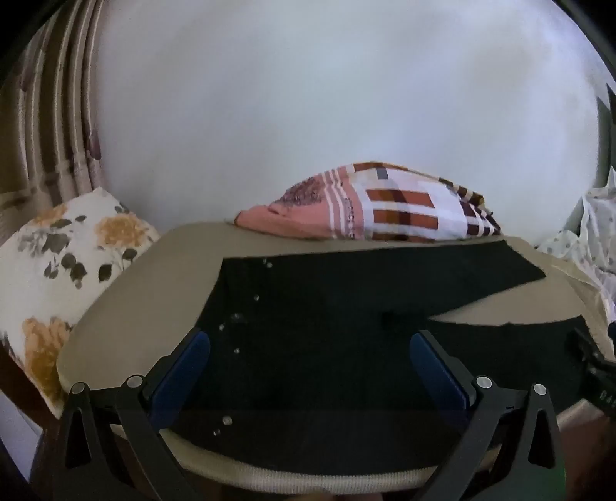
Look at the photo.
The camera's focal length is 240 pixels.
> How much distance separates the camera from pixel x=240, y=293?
387 mm
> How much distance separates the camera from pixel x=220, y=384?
238 mm
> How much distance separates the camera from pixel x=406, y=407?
212 mm
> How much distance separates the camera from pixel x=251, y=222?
621 mm
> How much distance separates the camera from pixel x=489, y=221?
567 mm
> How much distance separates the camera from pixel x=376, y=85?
528 mm
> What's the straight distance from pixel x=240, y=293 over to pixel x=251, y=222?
284 mm
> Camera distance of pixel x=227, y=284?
407 mm
